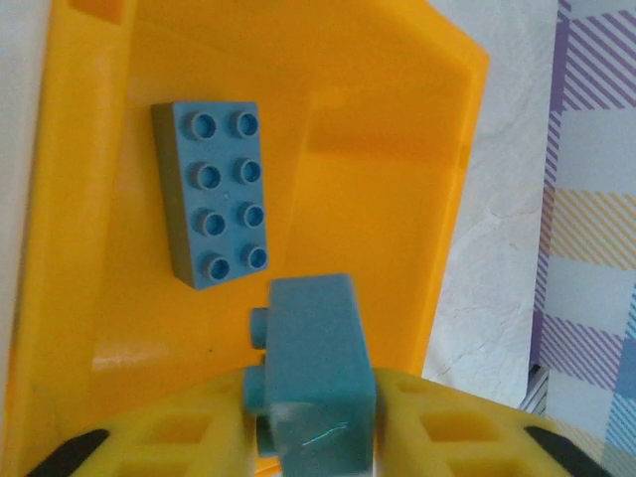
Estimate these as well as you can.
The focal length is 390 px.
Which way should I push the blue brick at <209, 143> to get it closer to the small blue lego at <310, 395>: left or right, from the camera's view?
Right.
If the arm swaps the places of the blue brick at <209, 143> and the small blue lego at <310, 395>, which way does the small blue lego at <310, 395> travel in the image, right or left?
Left.
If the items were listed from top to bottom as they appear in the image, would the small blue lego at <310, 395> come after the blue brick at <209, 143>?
Yes.
